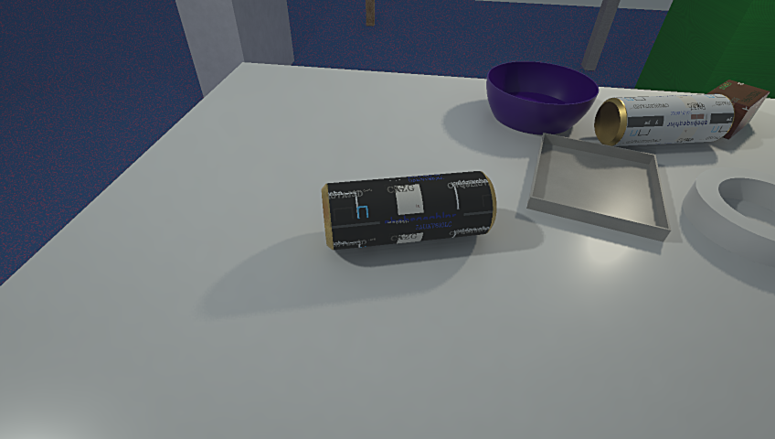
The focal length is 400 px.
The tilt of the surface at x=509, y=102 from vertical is 7°.
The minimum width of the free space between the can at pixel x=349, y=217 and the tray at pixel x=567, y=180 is 2.0 in.
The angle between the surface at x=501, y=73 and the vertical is 9°.
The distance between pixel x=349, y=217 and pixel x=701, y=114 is 16.0 in.
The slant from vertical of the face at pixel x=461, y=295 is 90°.
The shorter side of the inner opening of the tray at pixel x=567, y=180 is 4.4 in.
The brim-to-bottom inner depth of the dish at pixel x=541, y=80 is 1.5 in.
